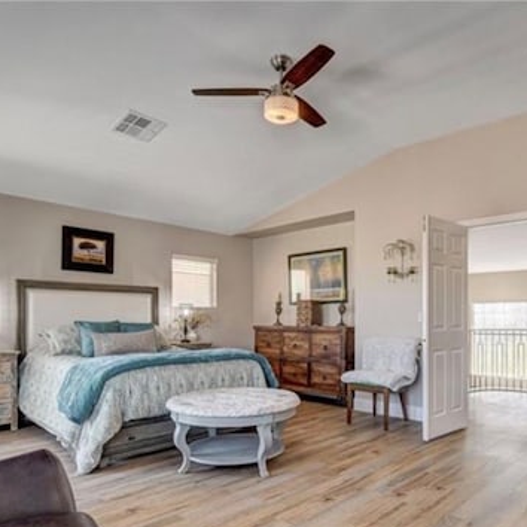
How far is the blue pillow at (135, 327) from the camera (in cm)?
528.1
